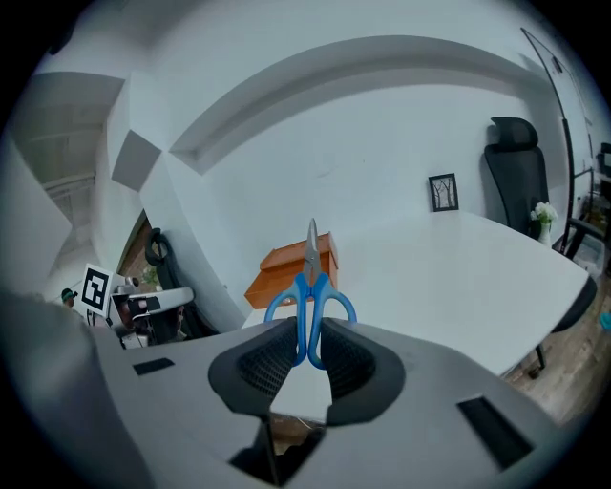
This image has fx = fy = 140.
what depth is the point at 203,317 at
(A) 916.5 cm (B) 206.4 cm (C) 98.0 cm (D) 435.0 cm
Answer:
(C) 98.0 cm
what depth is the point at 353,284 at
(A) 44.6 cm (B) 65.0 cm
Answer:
(A) 44.6 cm
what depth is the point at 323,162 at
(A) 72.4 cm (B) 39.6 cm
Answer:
(A) 72.4 cm
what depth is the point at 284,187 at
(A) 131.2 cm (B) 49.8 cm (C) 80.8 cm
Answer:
(C) 80.8 cm
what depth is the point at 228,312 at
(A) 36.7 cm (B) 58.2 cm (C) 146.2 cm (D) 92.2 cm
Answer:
(D) 92.2 cm
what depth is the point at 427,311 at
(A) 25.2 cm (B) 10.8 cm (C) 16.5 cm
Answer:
(A) 25.2 cm
